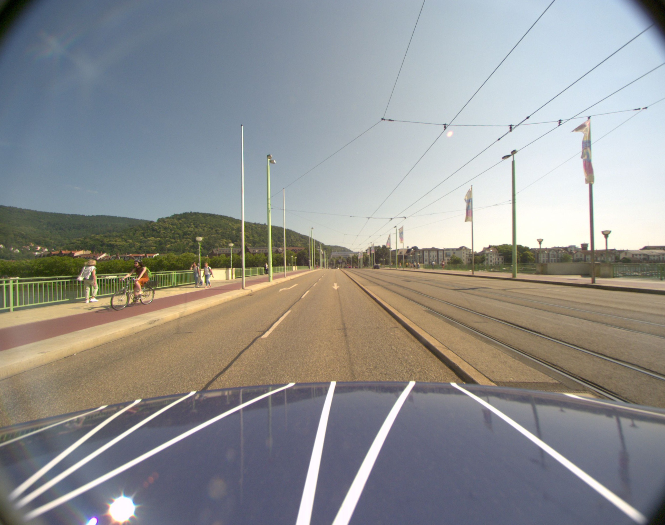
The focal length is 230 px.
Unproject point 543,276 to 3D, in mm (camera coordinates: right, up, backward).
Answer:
(18768, -1004, -20923)

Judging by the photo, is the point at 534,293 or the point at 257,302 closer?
the point at 257,302

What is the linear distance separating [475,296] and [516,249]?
13.5m

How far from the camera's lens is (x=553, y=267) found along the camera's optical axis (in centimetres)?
2146

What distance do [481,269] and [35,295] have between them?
127 feet

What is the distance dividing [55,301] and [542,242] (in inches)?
1317

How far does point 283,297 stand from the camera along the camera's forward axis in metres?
12.3

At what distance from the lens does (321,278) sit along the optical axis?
2630 centimetres

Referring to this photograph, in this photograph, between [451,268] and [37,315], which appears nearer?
[37,315]

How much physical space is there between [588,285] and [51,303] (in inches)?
1014

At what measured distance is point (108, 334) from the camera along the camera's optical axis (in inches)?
217

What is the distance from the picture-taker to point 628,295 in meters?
11.2

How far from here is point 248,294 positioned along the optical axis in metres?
13.2

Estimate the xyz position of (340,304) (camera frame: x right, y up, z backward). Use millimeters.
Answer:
(270, -1618, -9659)

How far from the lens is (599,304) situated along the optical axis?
8597 millimetres

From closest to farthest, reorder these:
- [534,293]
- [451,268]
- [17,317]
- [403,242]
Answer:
[17,317] → [534,293] → [451,268] → [403,242]

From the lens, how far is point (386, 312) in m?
7.41

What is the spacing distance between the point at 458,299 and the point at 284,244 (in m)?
19.8

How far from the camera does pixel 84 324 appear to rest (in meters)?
6.29

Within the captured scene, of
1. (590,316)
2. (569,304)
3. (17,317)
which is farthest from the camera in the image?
(569,304)

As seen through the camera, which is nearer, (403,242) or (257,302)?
(257,302)

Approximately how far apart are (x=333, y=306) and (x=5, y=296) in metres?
10.3

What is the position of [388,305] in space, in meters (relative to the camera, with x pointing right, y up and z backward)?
(2.01, -1.48, -8.53)
